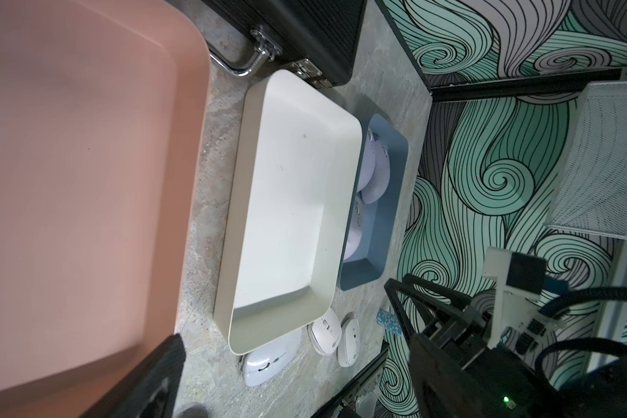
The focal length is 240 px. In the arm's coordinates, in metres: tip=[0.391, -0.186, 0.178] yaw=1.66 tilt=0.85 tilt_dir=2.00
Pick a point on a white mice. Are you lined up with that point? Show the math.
White mice: at (264, 362)
Where the gripper would land if lowered straight down: (152, 239)
Offset right in the image ≈ 0.104 m
Offset up in the image ≈ -0.179 m
Image right, in the arm's axes = (cos(yaw), sin(yaw)) = (cos(1.66), sin(1.66)) = (-0.089, 0.996)
Image up, in the arm's axes = (-sin(yaw), cos(yaw)) = (-0.996, -0.089)
Move = offset right · image right + offset up · image up = 0.104 · (-0.089, 0.996) + (-0.179) · (-0.996, -0.089) = (0.169, 0.120) m
Goal = tip + move = (0.391, -0.186) + (0.169, 0.120) = (0.560, -0.066) m
Distance to move = √(0.169² + 0.120²) = 0.207 m
Lined up (within 0.02 m)? 0.207 ≥ 0.02, so no
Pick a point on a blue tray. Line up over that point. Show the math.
Blue tray: at (361, 268)
Where the gripper would land if lowered straight down: (152, 239)
Offset right in the image ≈ 0.364 m
Offset up in the image ≈ -0.156 m
Image right, in the arm's axes = (cos(yaw), sin(yaw)) = (cos(1.66), sin(1.66)) = (-0.089, 0.996)
Image up, in the arm's axes = (-sin(yaw), cos(yaw)) = (-0.996, -0.089)
Move = offset right · image right + offset up · image up = 0.364 · (-0.089, 0.996) + (-0.156) · (-0.996, -0.089) = (0.123, 0.376) m
Goal = tip + move = (0.391, -0.186) + (0.123, 0.376) = (0.514, 0.190) m
Distance to move = √(0.123² + 0.376²) = 0.396 m
Already lined up (within 0.02 m)? 0.396 ≥ 0.02, so no
